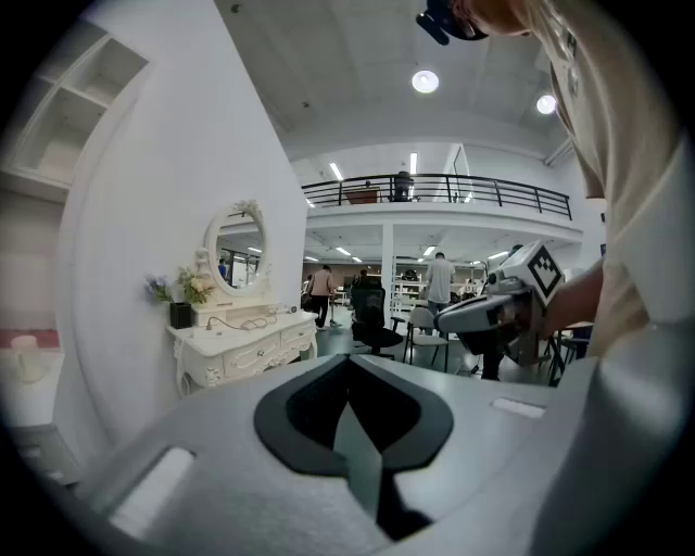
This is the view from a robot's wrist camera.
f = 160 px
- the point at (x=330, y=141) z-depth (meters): 4.1
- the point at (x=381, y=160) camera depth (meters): 4.7
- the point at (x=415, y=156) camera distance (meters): 4.3
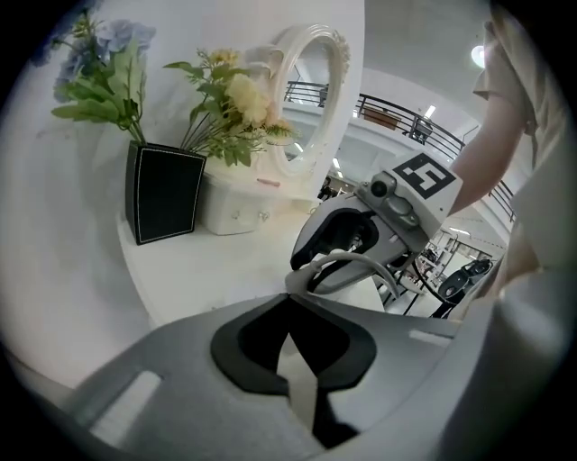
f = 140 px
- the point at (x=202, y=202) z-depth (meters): 0.2
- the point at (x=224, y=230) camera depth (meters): 0.2
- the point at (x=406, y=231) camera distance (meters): 0.1
